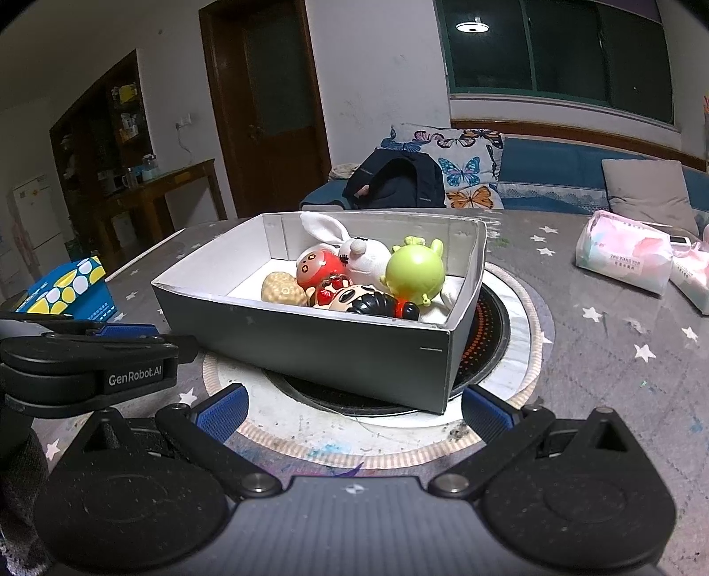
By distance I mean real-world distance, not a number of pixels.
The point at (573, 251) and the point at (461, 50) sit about 2.43 m from each other.
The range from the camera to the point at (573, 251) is 0.37 m.
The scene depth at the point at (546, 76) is 1.73 m.
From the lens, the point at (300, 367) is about 0.24 m away.
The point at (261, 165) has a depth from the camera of 2.44 m.
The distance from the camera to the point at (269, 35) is 1.78 m.
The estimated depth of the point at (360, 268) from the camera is 0.32 m.
